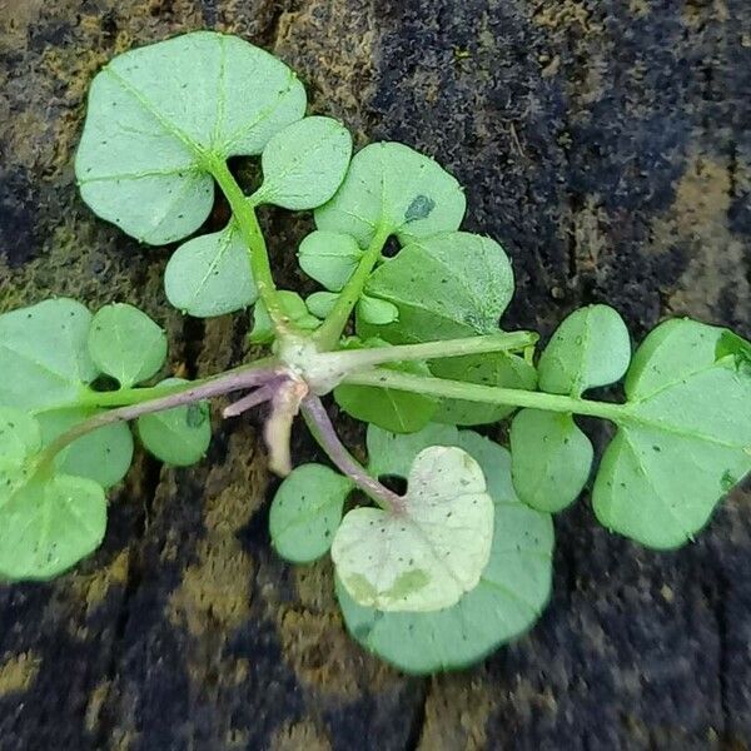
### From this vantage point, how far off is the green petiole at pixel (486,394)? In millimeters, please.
113 mm.

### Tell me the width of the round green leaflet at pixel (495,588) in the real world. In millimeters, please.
13 mm.

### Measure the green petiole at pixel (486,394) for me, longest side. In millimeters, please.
16 mm.

